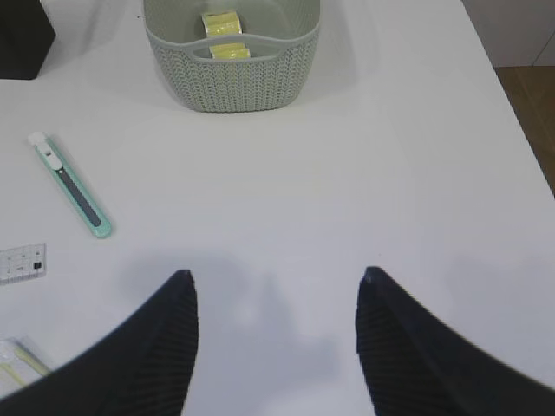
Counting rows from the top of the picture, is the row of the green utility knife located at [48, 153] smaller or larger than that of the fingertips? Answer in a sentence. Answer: The row number is smaller for the green utility knife located at [48, 153].
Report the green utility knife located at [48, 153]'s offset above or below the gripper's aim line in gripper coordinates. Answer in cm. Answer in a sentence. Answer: The gripper's vertical error to the green utility knife located at [48, 153], expressed in its own frame, is 5.3 cm down.
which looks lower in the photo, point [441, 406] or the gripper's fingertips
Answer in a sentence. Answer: Point [441, 406] is lower in the photo.
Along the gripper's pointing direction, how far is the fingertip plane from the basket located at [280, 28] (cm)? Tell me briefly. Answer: 42.6 cm more.
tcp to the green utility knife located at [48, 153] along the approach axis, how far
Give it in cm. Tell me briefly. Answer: 26.4 cm from the fingertips.
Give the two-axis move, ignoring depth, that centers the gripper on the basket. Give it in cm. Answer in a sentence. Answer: The offset is 1.5 cm to the right and 4.1 cm up.
